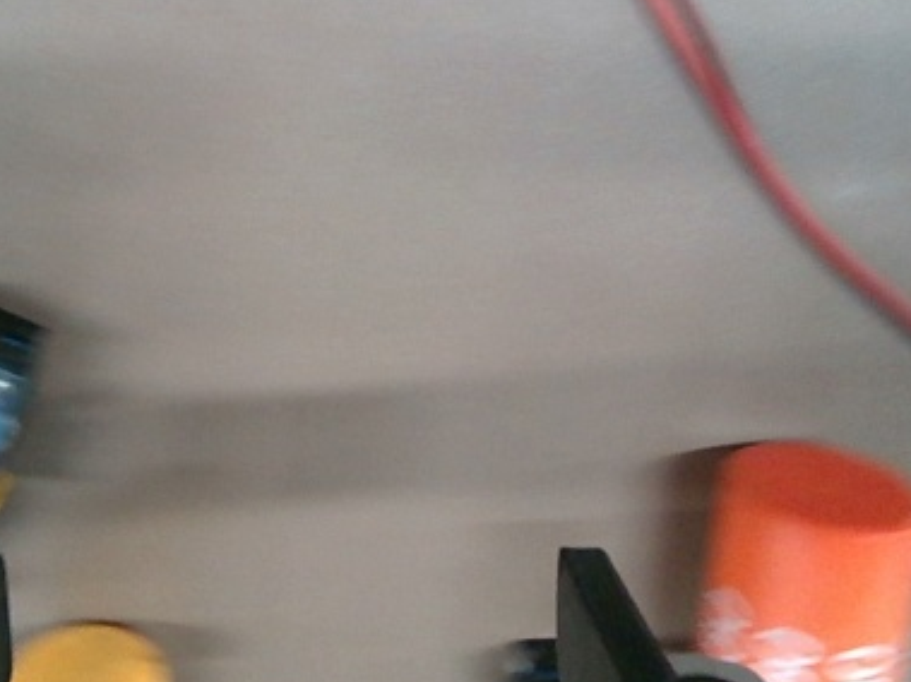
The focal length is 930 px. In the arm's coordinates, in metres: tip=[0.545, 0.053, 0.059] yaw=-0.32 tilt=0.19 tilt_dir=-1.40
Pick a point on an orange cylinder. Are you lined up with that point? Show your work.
Orange cylinder: pixel (823, 529)
Spot straight below the gripper: (278, 400)
Error right in the picture: about 0.125 m
Error up in the picture: about -0.025 m
Picture right, in the arm's axes = (cos(yaw), sin(yaw)) = (cos(-0.32), sin(-0.32)) = (0.949, -0.315)
Picture up, in the arm's axes = (-sin(yaw), cos(yaw)) = (0.315, 0.949)
Move = error right * picture right + error up * picture up = 0.125 * (0.949, -0.315) + (-0.025) * (0.315, 0.949) = (0.111, -0.063) m
Goal = tip + move = (0.545, 0.053) + (0.111, -0.063) = (0.656, -0.010) m
Length of the move = sqrt(0.111^2 + (-0.063)^2) = 0.128 m
Lined up (within 0.02 m)? 0.128 >= 0.02, so no
